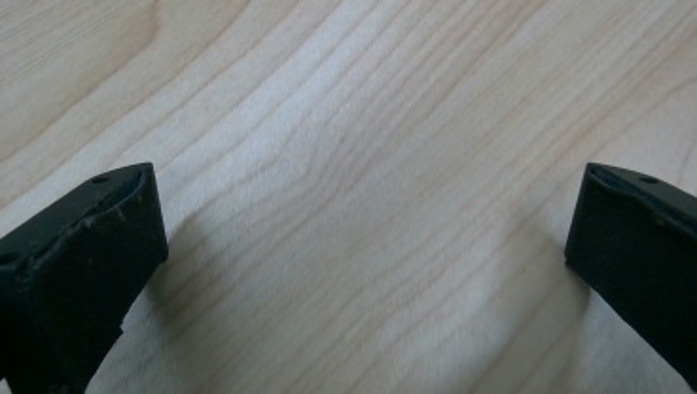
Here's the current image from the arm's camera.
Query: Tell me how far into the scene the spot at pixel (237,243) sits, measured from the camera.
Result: 95 mm or so.
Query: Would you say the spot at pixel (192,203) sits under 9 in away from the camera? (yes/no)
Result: yes
